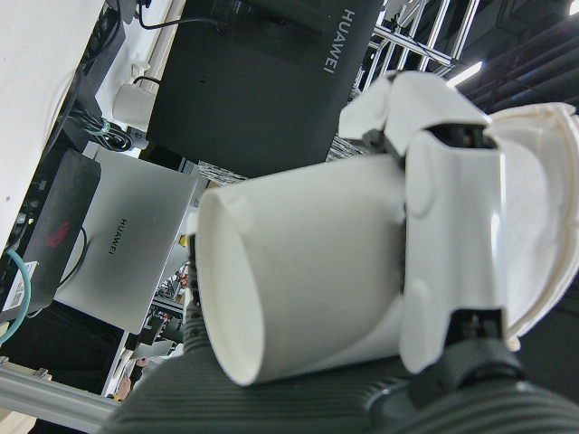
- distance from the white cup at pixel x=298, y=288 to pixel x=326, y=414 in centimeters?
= 2.8
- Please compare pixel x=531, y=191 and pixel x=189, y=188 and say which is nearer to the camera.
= pixel x=531, y=191
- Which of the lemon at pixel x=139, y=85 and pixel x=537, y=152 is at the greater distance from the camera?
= Not in frame
